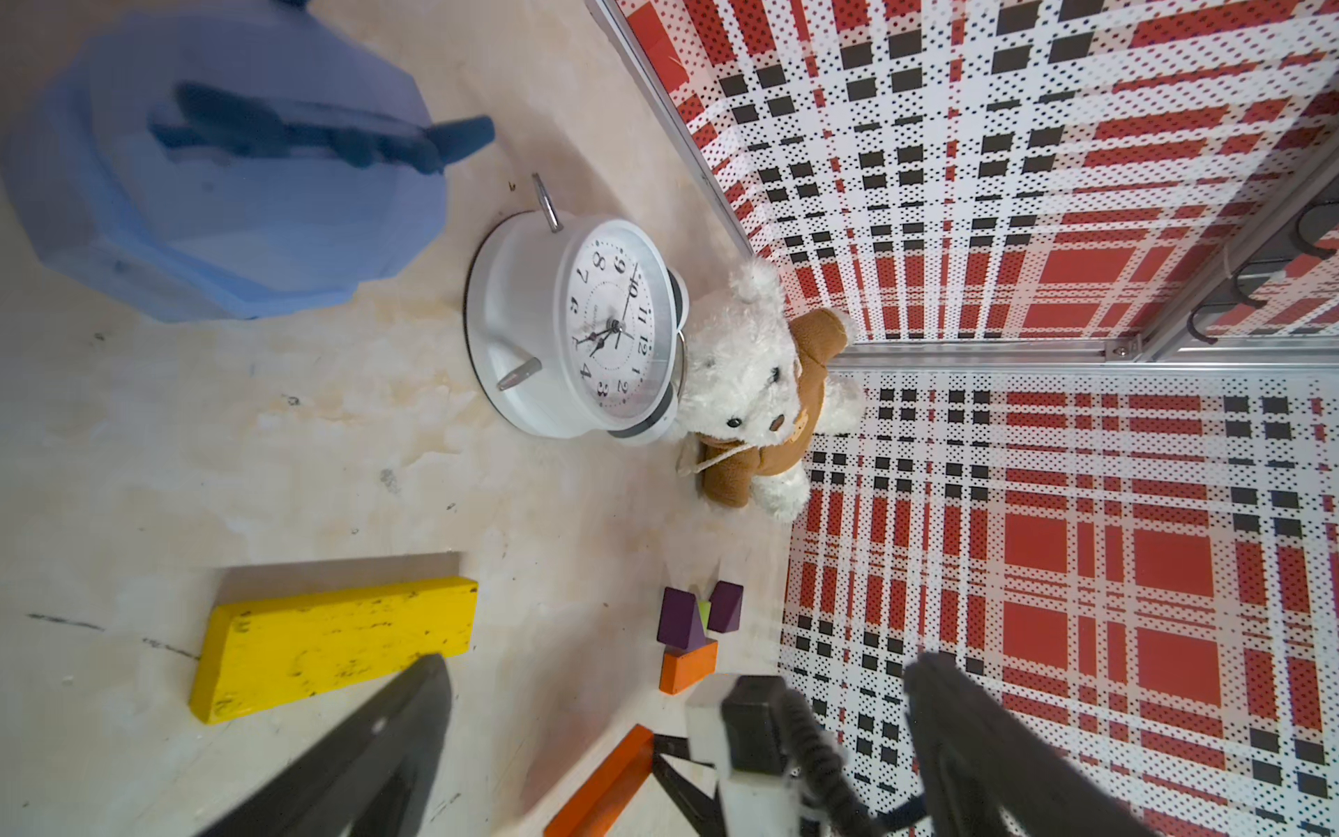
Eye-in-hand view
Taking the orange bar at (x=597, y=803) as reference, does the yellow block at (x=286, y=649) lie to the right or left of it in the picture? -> left
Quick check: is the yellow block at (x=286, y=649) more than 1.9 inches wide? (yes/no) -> no
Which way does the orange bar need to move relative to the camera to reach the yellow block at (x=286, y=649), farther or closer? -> closer
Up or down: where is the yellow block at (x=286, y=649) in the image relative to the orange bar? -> up
